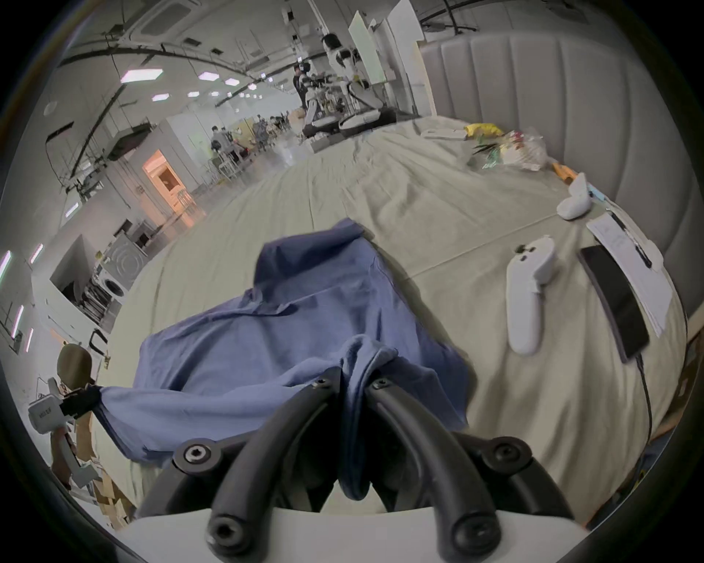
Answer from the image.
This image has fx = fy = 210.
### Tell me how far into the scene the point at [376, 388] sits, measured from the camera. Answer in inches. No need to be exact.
I'd estimate 3 in.

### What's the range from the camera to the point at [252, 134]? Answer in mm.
The depth is 4693 mm.

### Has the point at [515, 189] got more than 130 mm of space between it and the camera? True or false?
true

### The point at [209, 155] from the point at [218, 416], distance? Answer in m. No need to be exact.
roughly 7.85 m

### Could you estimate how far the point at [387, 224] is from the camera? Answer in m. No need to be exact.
About 0.31 m.

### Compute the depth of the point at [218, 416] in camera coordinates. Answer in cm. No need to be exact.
Around 17 cm.

